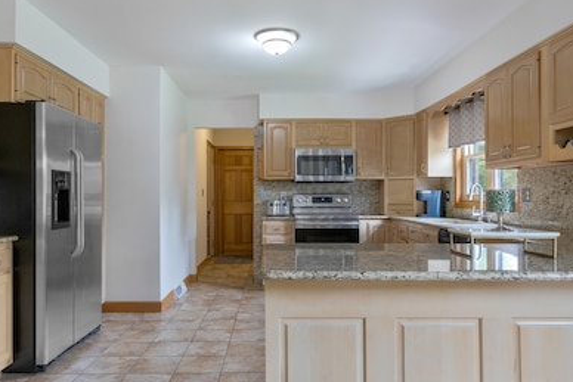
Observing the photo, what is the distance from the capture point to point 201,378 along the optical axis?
271cm

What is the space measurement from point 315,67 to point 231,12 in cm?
151

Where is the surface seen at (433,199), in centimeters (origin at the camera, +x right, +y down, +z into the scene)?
(164, 11, 523)

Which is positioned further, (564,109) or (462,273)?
(564,109)

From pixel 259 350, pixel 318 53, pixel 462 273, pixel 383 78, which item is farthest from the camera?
pixel 383 78

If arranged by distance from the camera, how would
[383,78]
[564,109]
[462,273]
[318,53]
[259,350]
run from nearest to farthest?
[462,273] < [564,109] < [259,350] < [318,53] < [383,78]

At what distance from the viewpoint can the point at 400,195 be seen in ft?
18.0

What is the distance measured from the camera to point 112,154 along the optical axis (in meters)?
4.28

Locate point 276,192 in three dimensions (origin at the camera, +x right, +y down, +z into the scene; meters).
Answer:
(-0.14, 0.03, 5.88)

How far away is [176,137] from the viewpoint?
16.8ft

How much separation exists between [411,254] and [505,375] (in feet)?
1.73

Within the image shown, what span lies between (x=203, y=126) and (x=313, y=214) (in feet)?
6.14

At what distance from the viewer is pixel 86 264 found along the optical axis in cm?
324

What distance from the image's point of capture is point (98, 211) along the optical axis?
3.51 metres

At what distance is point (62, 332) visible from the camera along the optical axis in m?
2.90

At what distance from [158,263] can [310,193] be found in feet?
7.64

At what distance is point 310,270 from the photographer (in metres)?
1.43

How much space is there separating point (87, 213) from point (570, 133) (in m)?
3.23

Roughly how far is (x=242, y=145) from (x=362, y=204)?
332 cm

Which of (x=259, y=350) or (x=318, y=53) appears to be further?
(x=318, y=53)

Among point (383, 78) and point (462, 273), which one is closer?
point (462, 273)

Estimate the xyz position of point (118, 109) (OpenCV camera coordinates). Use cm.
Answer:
(-165, -79, 432)

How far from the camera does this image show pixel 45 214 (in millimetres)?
2710
